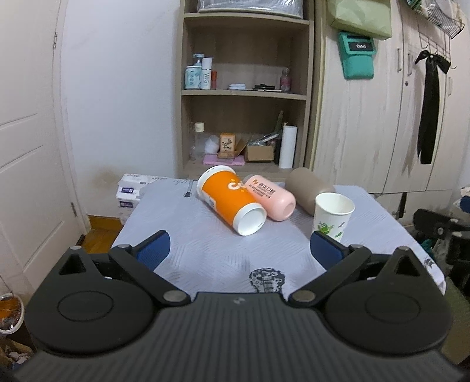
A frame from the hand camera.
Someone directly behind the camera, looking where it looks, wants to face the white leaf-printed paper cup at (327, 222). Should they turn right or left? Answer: right
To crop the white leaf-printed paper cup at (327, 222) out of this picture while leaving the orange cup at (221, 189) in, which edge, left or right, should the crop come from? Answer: right
